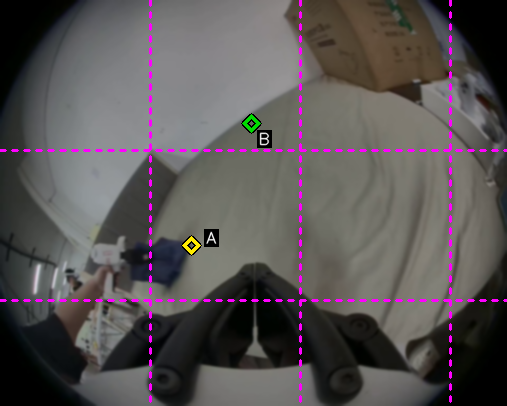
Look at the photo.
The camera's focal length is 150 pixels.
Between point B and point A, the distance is 69.3 centimeters.
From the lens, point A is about 44.0 centimeters away.
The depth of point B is 77.3 centimeters.
